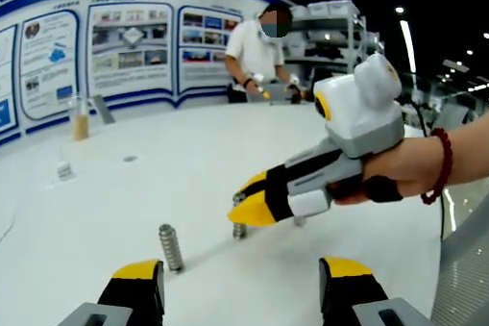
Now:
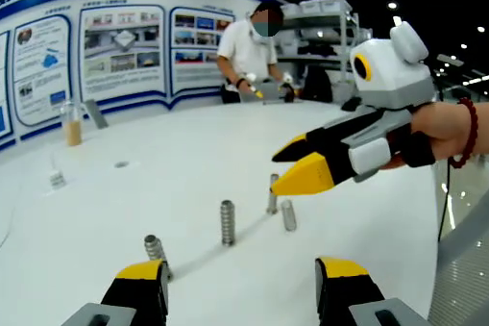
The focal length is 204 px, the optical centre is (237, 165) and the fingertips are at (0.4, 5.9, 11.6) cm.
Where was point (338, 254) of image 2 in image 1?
[343, 253]
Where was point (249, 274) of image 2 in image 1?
[259, 267]
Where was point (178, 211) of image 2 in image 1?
[187, 204]
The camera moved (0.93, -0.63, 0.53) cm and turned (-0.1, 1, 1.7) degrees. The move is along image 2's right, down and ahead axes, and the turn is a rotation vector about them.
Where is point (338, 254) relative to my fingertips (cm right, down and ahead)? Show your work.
Same point in image 1: (343, 253)
Lens distortion: too large to triangulate
Depth by eye ≈ 20.0 cm
Right of the camera ≈ 11.7 cm
Down from the camera ≈ 10.3 cm
Offset = (right, down, depth) - fingertips = (11.7, 10.3, 20.0) - (0.4, 5.9, 11.6) = (11.3, 4.4, 8.4) cm
Would closing now pinch that exact spot? no
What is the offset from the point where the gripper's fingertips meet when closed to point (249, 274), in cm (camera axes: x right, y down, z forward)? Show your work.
Same point in image 1: (259, 267)
Lens distortion: too large to triangulate
Depth by eye ≈ 18.6 cm
Right of the camera ≈ 1.2 cm
Down from the camera ≈ 11.0 cm
Offset = (right, down, depth) - fingertips = (1.2, 11.0, 18.6) - (0.4, 5.9, 11.6) = (0.8, 5.1, 7.0) cm
Would closing now pinch that exact spot? no
